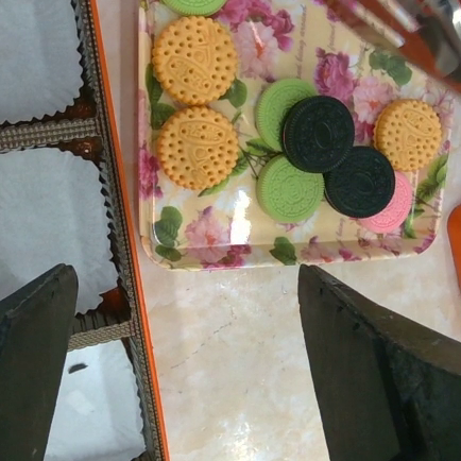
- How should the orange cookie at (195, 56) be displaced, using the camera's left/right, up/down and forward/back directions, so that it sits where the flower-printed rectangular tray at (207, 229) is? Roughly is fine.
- 0 inches right, then 4 inches down, then 1 inch forward.
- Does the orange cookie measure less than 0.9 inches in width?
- No.
